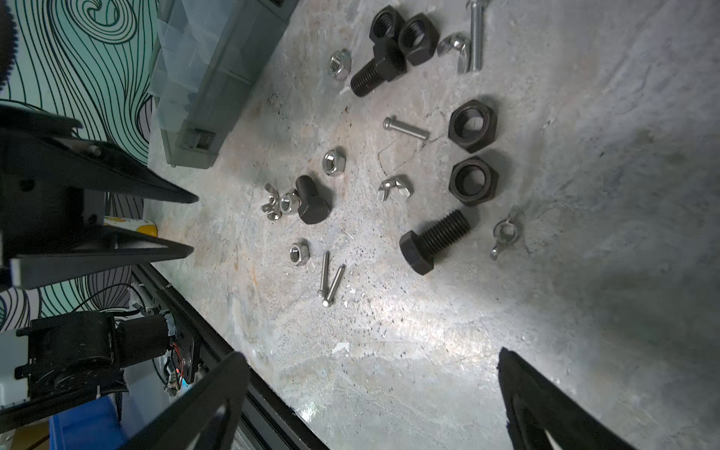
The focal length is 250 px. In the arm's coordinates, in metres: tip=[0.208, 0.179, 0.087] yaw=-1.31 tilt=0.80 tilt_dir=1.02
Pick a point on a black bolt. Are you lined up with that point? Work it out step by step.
Black bolt: at (421, 247)
Spot straight below the gripper: (441, 317)
Gap right in the image ≈ -0.004 m
Gap up in the image ≈ 0.042 m
Image right, in the arm's axes = (cos(yaw), sin(yaw)) = (cos(-1.31), sin(-1.31)) = (0.258, -0.966)
Image up, in the arm's axes = (-sin(yaw), cos(yaw)) = (0.966, 0.258)
Move = gap right × image right + gap up × image up = -0.004 × (0.258, -0.966) + 0.042 × (0.966, 0.258) = (0.040, 0.015) m
New position = tip + move = (0.208, 0.179) + (0.040, 0.015) = (0.248, 0.194) m
Distance to move = √(0.040² + 0.015²) = 0.043 m
Lined up (within 0.02 m)? 0.043 ≥ 0.02, so no
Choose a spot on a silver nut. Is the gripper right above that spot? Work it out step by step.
Silver nut: at (338, 63)
Spot straight below the gripper: (441, 317)
Gap right in the image ≈ -0.082 m
Gap up in the image ≈ 0.189 m
Image right, in the arm's axes = (cos(yaw), sin(yaw)) = (cos(-1.31), sin(-1.31)) = (0.258, -0.966)
Image up, in the arm's axes = (-sin(yaw), cos(yaw)) = (0.966, 0.258)
Move = gap right × image right + gap up × image up = -0.082 × (0.258, -0.966) + 0.189 × (0.966, 0.258) = (0.161, 0.128) m
New position = tip + move = (0.208, 0.179) + (0.161, 0.128) = (0.369, 0.307) m
Distance to move = √(0.161² + 0.128²) = 0.206 m
Lined up (within 0.02 m)? 0.206 ≥ 0.02, so no
